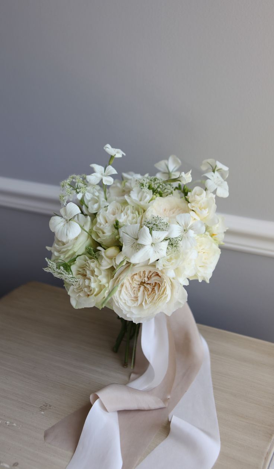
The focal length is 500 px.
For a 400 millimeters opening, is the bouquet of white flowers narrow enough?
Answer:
Yes
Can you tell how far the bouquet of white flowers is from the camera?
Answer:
613 millimeters
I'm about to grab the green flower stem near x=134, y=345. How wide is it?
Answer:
5 millimeters
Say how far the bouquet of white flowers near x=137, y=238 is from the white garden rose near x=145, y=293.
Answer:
73 millimeters
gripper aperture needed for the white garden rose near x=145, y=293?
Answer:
97 millimeters
